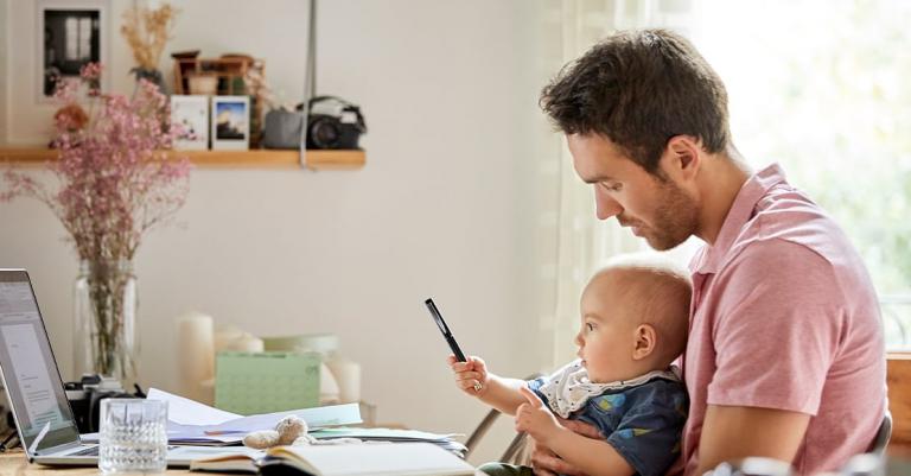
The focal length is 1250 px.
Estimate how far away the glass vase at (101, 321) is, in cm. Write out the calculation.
Edge pixels: (107, 262), (105, 376)
Physical size ≈ 28.8 cm
Size in pixels = √((107 - 105)² + (376 - 262)²) = 114 px
Depth = focal length · physical size / size in pixels = 1250 · 28.8 / 114 = 315.8 cm
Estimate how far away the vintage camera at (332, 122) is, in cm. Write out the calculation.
Edge pixels: (306, 122), (366, 122)
Physical size ≈ 17.0 cm
Size in pixels = 366 - 306 = 60 px
Depth = focal length · physical size / size in pixels = 1250 · 17.0 / 60 = 354.2 cm
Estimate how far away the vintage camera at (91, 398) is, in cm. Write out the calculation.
Edge pixels: (72, 412), (140, 386)
Physical size ≈ 14.6 cm
Size in pixels = √((140 - 72)² + (412 - 386)²) = 73 px
Depth = focal length · physical size / size in pixels = 1250 · 14.6 / 73 = 250.0 cm
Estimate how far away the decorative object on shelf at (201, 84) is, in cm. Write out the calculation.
Edge pixels: (187, 83), (218, 83)
Physical size ≈ 8.6 cm
Size in pixels = 218 - 187 = 31 px
Depth = focal length · physical size / size in pixels = 1250 · 8.6 / 31 = 346.8 cm
